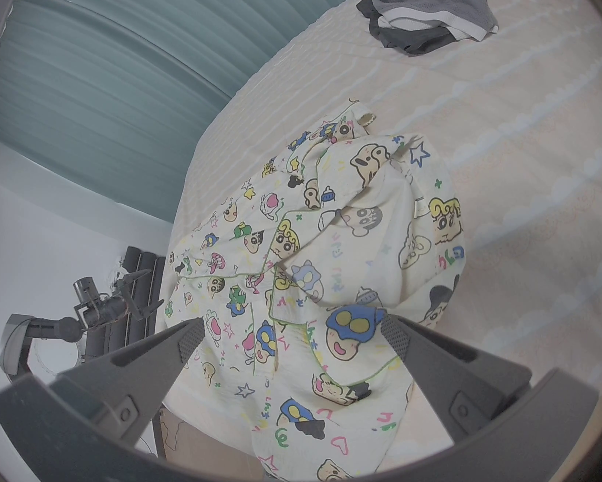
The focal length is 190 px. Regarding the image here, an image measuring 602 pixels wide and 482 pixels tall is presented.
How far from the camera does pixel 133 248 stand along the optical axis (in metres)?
1.582

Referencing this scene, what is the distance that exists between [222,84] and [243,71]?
17.4 cm

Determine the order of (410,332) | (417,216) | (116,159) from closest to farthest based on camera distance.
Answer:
1. (410,332)
2. (417,216)
3. (116,159)

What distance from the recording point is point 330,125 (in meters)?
0.232

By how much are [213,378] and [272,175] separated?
1.139ft

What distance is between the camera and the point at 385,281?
13.7cm

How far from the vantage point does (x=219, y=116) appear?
0.952 meters

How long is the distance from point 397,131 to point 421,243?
0.138 m

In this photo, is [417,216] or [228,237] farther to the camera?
[228,237]

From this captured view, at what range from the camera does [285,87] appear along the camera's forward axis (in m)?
0.452

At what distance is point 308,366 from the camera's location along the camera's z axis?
0.161 metres

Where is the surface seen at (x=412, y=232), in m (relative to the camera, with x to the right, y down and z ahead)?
(0.087, -0.006, 0.138)

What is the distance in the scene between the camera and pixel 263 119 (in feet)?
1.513

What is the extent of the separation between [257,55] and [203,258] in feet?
4.455

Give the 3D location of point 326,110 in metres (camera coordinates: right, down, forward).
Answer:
(0.046, -0.222, 0.284)

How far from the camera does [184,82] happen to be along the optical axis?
912mm

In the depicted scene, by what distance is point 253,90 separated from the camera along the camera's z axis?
26.88 inches

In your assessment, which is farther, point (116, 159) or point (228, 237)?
point (116, 159)

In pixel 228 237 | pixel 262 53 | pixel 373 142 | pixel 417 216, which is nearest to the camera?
pixel 417 216

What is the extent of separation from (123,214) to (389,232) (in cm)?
247.3

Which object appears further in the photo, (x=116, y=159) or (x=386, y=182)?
(x=116, y=159)

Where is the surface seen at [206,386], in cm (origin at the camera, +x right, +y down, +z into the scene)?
(-15.4, 25.0, 25.8)

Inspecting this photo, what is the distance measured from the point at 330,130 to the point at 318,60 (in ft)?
1.236
